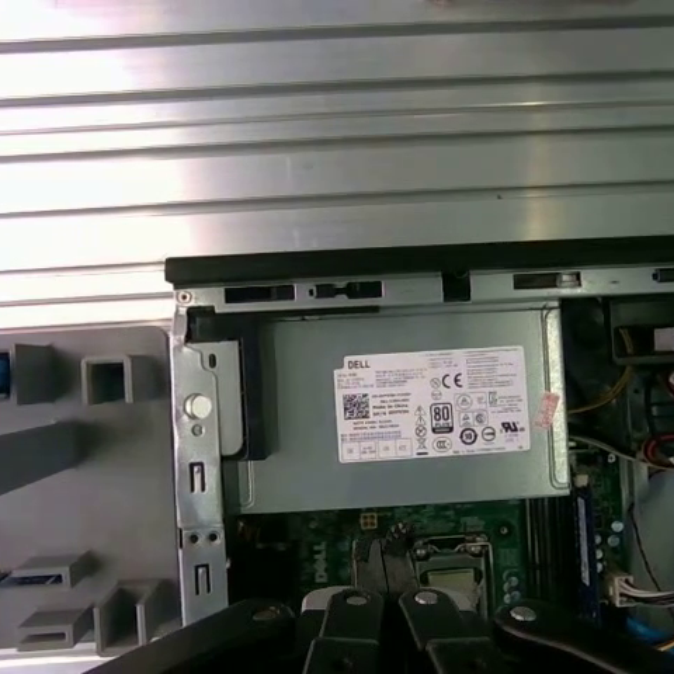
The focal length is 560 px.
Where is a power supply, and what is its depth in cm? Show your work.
Pixel: (405, 420)
Edges: (264, 413), (550, 398)
Apparent span = √((550 − 264)² + (413 − 398)²) = 286 px
True span ≈ 11.5 cm
Depth = focal length × true span ÷ apparent span = 560 × 11.5 ÷ 286 = 22.5 cm
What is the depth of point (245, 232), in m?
0.382
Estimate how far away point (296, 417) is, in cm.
22.1
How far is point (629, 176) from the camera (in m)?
0.388
